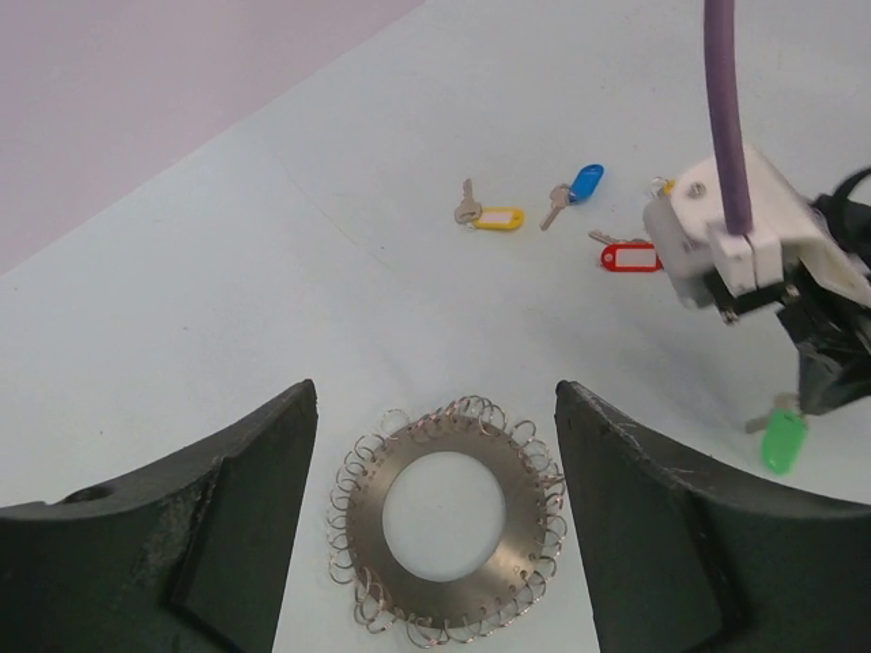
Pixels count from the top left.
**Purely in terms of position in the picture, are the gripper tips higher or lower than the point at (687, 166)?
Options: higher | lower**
lower

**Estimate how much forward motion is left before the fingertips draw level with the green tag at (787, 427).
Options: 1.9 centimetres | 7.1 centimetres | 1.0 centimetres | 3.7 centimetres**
7.1 centimetres

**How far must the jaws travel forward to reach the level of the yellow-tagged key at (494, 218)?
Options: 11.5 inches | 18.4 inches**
11.5 inches

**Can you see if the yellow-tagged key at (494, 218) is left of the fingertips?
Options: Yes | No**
No

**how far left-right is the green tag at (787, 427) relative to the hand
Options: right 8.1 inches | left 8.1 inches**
right 8.1 inches

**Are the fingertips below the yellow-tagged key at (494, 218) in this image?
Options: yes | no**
yes

